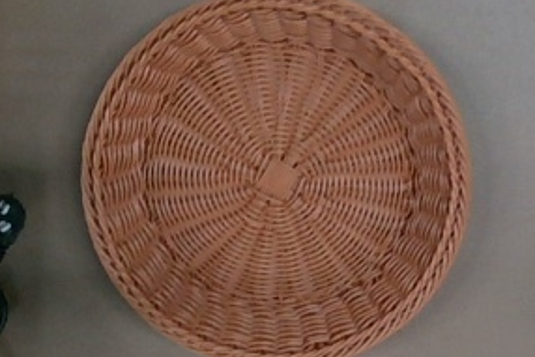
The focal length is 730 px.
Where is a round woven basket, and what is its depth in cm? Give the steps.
Location: (275, 152)
Opposite edges: (83, 178), (468, 178)
Span in the image = 468 - 83 = 385 px
Real span ≈ 29.0 cm
Depth = focal length × real span / span in the image = 730 × 29.0 / 385 = 55.0 cm
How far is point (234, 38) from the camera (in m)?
0.557
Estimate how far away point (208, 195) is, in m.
0.587
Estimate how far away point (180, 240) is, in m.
0.596
